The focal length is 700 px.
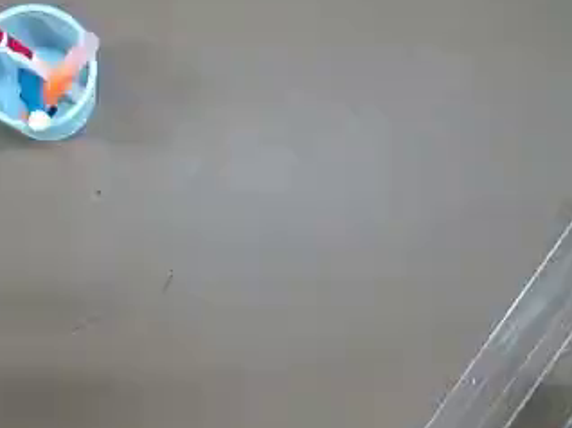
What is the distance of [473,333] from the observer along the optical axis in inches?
25.73

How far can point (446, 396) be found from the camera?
64.7 centimetres

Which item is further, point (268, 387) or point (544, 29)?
point (544, 29)

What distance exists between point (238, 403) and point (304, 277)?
126 mm

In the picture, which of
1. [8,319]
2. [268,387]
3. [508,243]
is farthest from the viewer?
[508,243]

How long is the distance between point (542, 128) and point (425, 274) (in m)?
0.168

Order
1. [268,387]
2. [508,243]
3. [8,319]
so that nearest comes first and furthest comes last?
[8,319] → [268,387] → [508,243]

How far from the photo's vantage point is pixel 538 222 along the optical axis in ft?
2.192

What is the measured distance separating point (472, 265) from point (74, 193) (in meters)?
0.359

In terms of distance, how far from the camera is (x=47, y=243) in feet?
1.897

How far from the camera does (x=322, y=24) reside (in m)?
0.631

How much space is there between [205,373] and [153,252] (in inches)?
4.56

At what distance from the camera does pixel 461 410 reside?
2.131 ft

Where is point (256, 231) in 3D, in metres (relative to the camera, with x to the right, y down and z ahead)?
(-0.027, 0.015, 0.616)

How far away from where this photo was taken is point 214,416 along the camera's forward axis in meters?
0.605

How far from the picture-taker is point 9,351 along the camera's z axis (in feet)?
1.868

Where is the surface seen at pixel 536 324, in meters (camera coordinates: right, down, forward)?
(0.223, 0.101, 0.665)

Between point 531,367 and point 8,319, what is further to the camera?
point 531,367

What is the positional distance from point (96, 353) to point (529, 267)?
0.396 metres

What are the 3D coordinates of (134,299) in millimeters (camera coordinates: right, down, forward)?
(-132, 75, 593)

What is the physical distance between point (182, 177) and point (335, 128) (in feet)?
0.464

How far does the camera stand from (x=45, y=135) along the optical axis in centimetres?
55.5

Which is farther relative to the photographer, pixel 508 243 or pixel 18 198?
pixel 508 243
